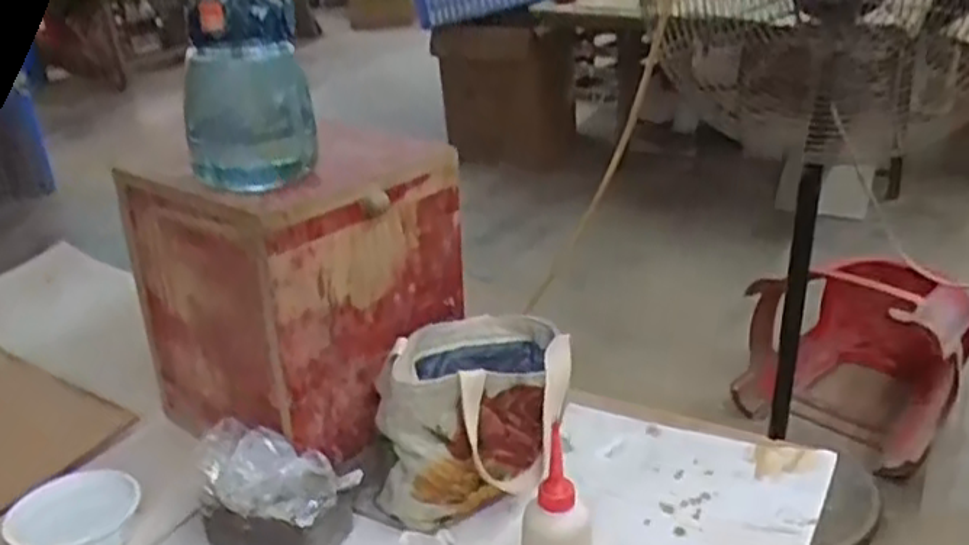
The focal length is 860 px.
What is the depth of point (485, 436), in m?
0.781
